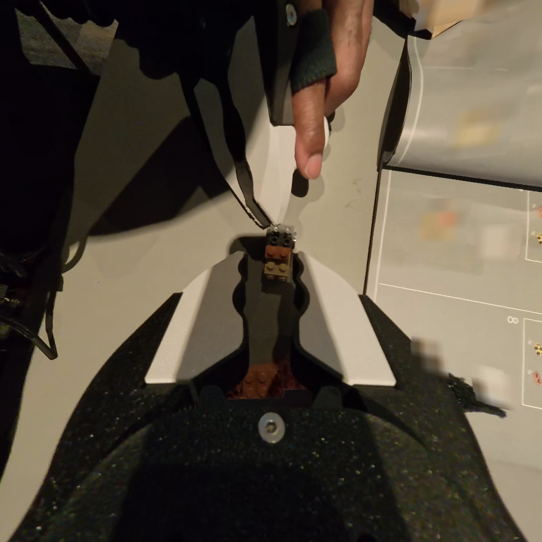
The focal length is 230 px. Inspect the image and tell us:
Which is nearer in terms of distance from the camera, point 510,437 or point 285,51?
point 285,51

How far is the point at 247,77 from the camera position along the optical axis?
108 millimetres

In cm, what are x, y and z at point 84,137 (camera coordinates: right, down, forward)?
(-15.4, -11.1, 18.9)

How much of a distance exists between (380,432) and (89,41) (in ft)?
5.966

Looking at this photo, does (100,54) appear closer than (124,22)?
No

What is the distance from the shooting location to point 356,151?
18.0 centimetres

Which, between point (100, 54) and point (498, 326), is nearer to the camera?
point (498, 326)

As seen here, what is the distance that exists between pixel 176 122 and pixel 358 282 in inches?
7.71

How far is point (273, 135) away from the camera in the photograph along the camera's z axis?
11.1 cm

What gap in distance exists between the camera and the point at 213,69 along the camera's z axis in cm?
12.2

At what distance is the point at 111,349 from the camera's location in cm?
16.1

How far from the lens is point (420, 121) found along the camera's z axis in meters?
0.144

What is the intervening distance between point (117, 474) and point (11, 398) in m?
0.194

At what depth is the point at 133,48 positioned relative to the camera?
0.205 meters

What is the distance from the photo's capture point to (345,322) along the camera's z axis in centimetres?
8.1

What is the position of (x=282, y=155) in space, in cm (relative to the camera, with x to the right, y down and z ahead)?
(0.6, -6.0, 11.7)

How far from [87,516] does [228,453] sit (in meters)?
0.024

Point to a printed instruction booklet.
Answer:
[457, 234]
